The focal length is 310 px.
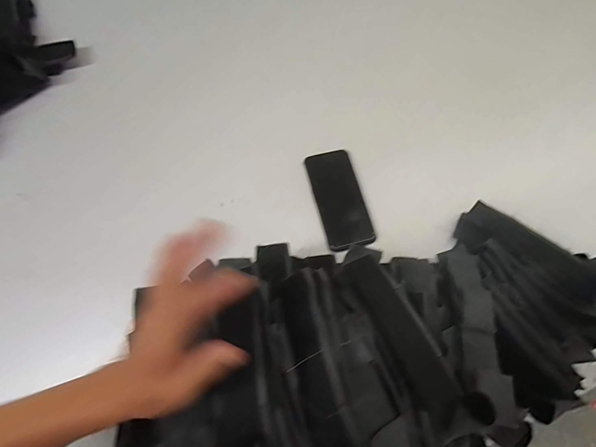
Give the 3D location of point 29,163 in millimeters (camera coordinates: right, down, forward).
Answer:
(-495, -110, 577)

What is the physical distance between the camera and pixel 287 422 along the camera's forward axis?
0.919 feet

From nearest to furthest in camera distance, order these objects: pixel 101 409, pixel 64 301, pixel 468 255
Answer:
pixel 101 409
pixel 468 255
pixel 64 301

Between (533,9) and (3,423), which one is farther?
(533,9)

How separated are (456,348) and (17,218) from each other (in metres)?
0.72

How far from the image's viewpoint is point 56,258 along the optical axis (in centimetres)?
54.6

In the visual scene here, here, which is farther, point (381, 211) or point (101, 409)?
point (381, 211)

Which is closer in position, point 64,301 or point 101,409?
point 101,409

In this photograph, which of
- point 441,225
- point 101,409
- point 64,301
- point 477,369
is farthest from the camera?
point 64,301

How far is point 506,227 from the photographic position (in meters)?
0.46

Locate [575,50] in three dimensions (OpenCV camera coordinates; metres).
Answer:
(0.511, -0.319, 0.578)

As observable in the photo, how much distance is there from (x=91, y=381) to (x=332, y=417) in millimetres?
206

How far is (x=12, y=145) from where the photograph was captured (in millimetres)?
578

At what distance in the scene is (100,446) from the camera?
0.41 metres

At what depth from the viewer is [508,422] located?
1.083ft

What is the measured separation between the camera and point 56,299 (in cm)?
55.9

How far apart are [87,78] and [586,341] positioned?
0.97 meters

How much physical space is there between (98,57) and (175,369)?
71.3cm

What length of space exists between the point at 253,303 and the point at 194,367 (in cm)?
9.9

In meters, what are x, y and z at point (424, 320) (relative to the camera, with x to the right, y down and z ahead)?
(0.143, 0.109, 0.354)

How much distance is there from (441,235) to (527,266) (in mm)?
118

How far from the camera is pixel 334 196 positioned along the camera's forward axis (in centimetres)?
50.8

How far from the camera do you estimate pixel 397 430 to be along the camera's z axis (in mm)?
277
